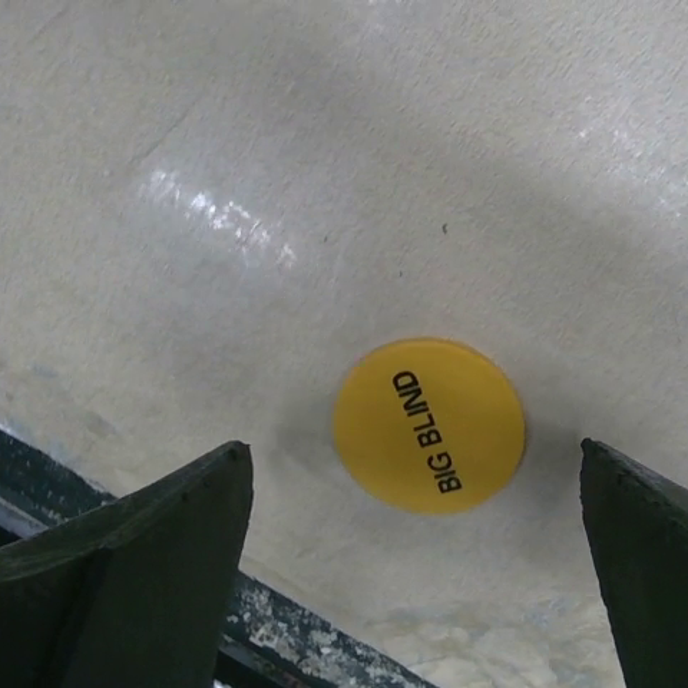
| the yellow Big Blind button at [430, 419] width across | 5 cm |
